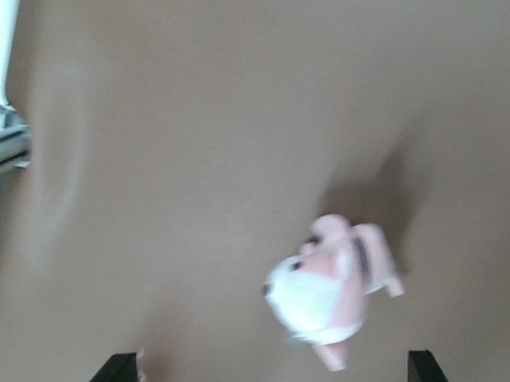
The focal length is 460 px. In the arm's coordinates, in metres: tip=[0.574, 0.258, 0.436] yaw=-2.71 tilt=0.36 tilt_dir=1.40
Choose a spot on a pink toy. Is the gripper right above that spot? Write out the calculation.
Pink toy: pixel (317, 290)
Spot straight below the gripper: (365, 98)
Gap right in the image ≈ -0.032 m
Gap up in the image ≈ -0.176 m
Image right, in the arm's axes = (cos(yaw), sin(yaw)) = (cos(-2.71), sin(-2.71)) = (-0.908, -0.418)
Image up, in the arm's axes = (-sin(yaw), cos(yaw)) = (0.418, -0.908)
Move = gap right · image right + gap up · image up = -0.032 · (-0.908, -0.418) + (-0.176) · (0.418, -0.908) = (-0.045, 0.173) m
Target = tip + move = (0.574, 0.258) + (-0.045, 0.173) = (0.529, 0.431) m
Length of the move = √((-0.045)² + 0.173²) = 0.179 m
Lined up (within 0.02 m)? 0.179 ≥ 0.02, so no
